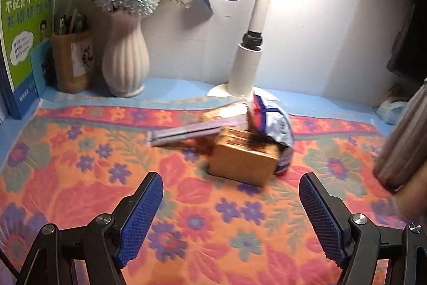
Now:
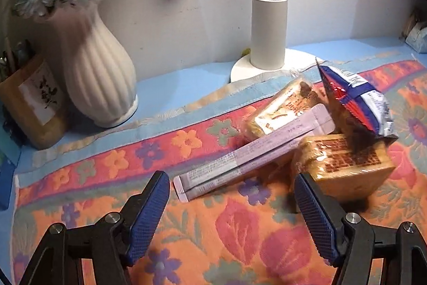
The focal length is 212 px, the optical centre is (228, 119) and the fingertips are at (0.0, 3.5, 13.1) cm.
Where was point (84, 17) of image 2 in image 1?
[132, 22]
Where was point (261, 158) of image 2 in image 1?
[198, 132]
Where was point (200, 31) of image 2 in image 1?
[200, 57]
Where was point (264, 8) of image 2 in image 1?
[242, 53]
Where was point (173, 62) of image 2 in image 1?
[176, 72]
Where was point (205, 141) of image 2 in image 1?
[174, 120]
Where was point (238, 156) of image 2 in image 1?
[187, 128]
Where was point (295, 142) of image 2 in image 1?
[220, 129]
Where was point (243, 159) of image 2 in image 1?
[189, 130]
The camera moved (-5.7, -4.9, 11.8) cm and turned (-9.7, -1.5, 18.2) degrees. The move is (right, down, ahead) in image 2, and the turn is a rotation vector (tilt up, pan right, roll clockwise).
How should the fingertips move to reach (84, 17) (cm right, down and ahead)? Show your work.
In image 1: (132, 22)
Lens distortion: too large to triangulate
Depth by eye: about 15.9 cm
Right of the camera: about -14.4 cm
Down from the camera: about -10.2 cm
From the fingertips = (right, down, depth) - fingertips = (-14.4, -10.2, 15.9) - (0.0, 3.5, 13.1) = (-14.4, -13.7, 2.8) cm
Between the fingers? no
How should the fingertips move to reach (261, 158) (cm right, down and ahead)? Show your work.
In image 1: (198, 132)
Lens distortion: small
Corrected for the turn = (198, 132) rotated by (9.7, 1.5, -18.2) degrees = (203, 104)
Parallax in x = 203 - 261 = -58 px
Pixels from centre = 203 - 228 = -25 px
Depth = (focal length * move right - pixels from centre * move ahead) / parallax = (212 * (-5.7) - (-25) * 11.8) / (-58) = (-1208.4 - (-295)) / (-58) = -913.4 / (-58) = 15.7 cm
Right of the camera = (x - centre x) * depth / focal length = (261 - 228) * 15.7 / 212 = 2.4 cm
Down from the camera = (y - centre y) * depth / focal length = (158 - 119) * 15.7 / 212 = 2.9 cm
From the fingertips = (right, down, depth) - fingertips = (2.4, 2.9, 15.7) - (0.0, 3.5, 13.1) = (2.4, -0.6, 2.6) cm
Between the fingers? no
